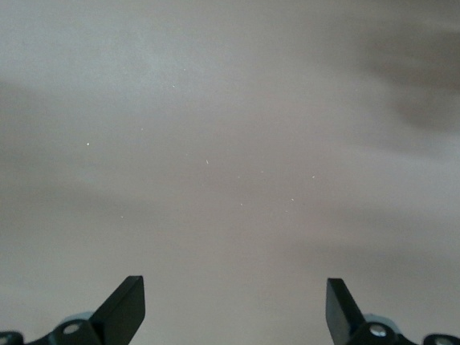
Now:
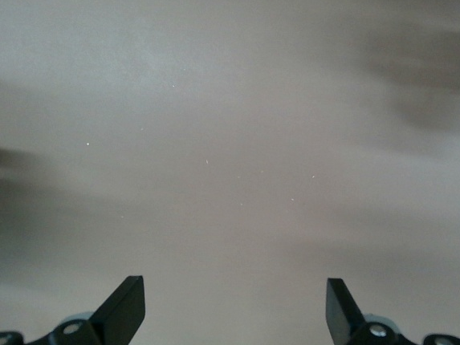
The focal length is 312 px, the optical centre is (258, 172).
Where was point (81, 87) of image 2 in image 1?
[81, 86]
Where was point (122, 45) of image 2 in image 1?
[122, 45]
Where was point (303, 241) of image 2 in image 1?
[303, 241]
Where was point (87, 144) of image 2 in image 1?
[87, 144]
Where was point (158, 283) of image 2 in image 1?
[158, 283]
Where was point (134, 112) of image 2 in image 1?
[134, 112]
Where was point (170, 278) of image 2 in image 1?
[170, 278]
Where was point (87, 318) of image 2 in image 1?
on the gripper
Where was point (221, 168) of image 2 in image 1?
[222, 169]
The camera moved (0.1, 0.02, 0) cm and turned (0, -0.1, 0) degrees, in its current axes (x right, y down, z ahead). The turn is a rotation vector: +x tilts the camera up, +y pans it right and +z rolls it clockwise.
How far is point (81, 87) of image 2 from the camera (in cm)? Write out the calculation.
Same point in image 1: (81, 86)
Lens distortion: small
Without the rotation = (81, 86) rotated by (0, 0.1, 0) degrees = (82, 86)
Disparity in x = 82 - 81 = 1 px, too small to triangulate
Estimated depth ~ 54.8 cm
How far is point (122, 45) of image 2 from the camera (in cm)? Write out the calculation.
Same point in image 1: (122, 45)
Lens distortion: small
Without the rotation = (122, 45) rotated by (0, 0.1, 0) degrees = (123, 45)
Disparity in x = 123 - 122 = 1 px, too small to triangulate
Estimated depth ~ 53.4 cm
